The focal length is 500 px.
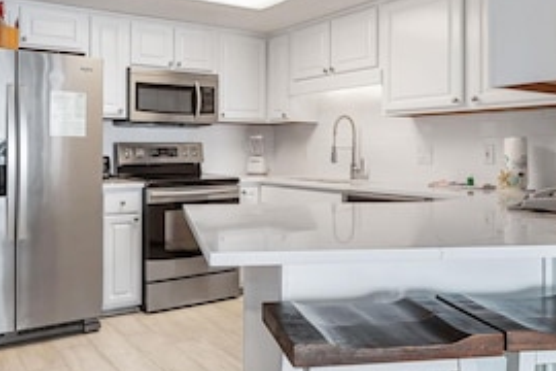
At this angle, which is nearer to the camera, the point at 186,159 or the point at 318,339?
the point at 318,339

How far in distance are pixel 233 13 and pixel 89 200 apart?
5.74ft

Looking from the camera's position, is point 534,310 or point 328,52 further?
point 328,52

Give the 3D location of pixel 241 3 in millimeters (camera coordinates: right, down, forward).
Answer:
(-284, -1312, 3496)

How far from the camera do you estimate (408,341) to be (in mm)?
1062

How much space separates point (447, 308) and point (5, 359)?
2.40 metres

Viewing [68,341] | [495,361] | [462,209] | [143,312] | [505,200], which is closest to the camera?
[495,361]

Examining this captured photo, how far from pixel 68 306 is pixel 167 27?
2176mm

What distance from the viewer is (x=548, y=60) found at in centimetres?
172

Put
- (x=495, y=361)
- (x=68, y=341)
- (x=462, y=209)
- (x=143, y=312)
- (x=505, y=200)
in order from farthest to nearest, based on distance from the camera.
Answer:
(x=143, y=312), (x=68, y=341), (x=505, y=200), (x=462, y=209), (x=495, y=361)

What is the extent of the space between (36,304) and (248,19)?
254 centimetres

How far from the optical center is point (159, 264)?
3.47 metres

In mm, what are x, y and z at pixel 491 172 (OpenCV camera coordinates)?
(1277, -102, 3343)

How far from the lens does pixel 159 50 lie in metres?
3.75

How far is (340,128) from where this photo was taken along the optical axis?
423 cm

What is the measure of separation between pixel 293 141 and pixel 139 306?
2020mm

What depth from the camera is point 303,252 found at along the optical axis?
1060mm

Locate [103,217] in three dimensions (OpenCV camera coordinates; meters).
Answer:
(-1.19, 0.21, 3.25)

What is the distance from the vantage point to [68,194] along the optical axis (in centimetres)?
292

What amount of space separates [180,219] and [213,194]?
319 millimetres

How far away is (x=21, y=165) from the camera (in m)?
2.70

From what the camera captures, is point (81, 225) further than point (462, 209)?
Yes

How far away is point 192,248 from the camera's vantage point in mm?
3580
